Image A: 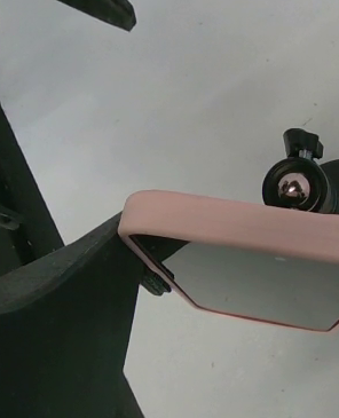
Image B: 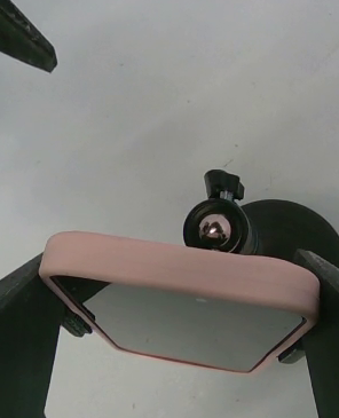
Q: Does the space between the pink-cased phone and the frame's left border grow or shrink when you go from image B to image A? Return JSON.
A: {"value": "grow"}
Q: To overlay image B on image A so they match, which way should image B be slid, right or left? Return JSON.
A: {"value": "right"}
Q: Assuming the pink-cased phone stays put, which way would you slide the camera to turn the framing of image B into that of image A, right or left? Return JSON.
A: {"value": "left"}
